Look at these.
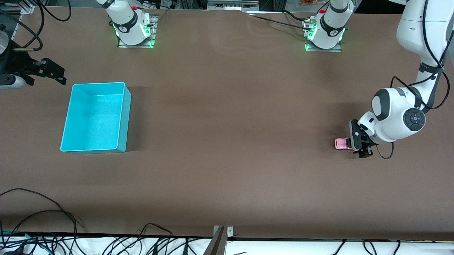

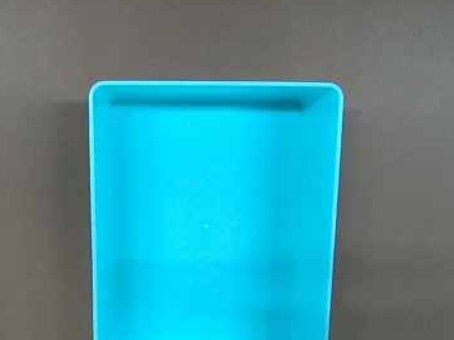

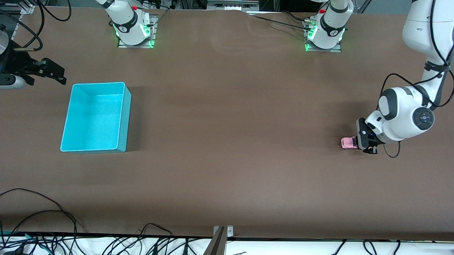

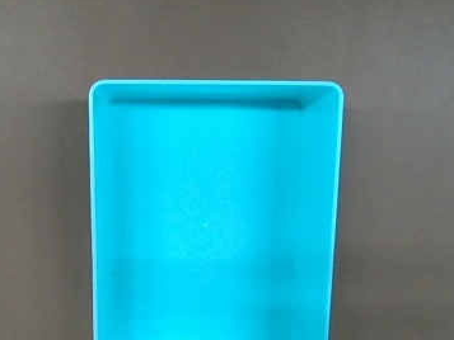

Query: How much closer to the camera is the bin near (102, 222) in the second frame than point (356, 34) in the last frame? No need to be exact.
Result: 88 mm.
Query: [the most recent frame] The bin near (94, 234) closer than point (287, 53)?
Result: Yes.
